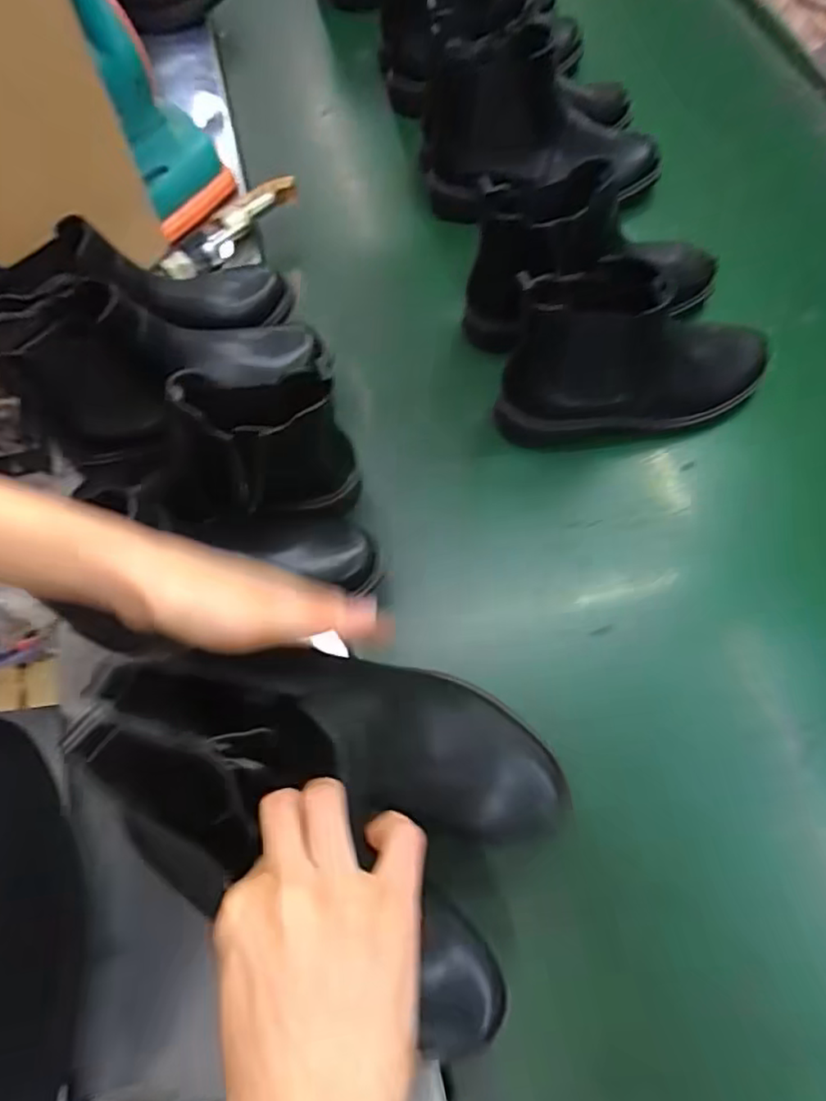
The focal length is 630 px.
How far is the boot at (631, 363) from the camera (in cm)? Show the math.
Endpoints: (501, 378), (769, 351)
True size ≈ 24.5 cm
Size in the image = √((769 − 501)² + (378 − 351)²) = 269 px
Depth = focal length × true size / size in the image = 630 × 24.5 / 269 = 57.4 cm
